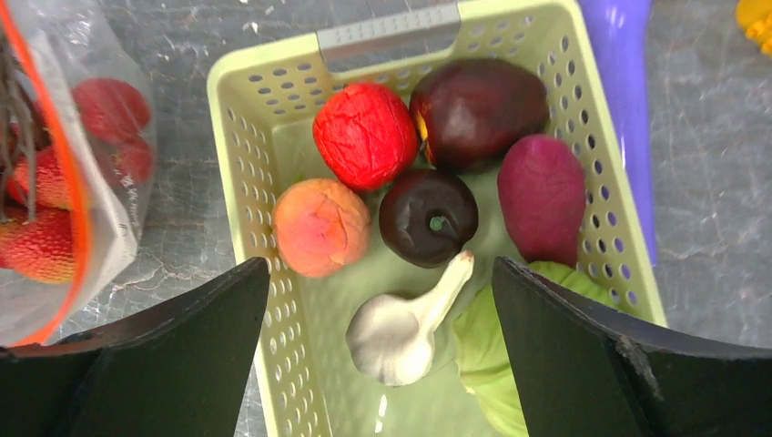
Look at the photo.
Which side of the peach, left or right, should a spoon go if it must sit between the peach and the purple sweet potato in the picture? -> Right
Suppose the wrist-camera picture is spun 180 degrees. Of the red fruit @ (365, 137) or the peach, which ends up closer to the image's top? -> The peach
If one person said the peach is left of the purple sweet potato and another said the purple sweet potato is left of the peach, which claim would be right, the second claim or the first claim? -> The first claim
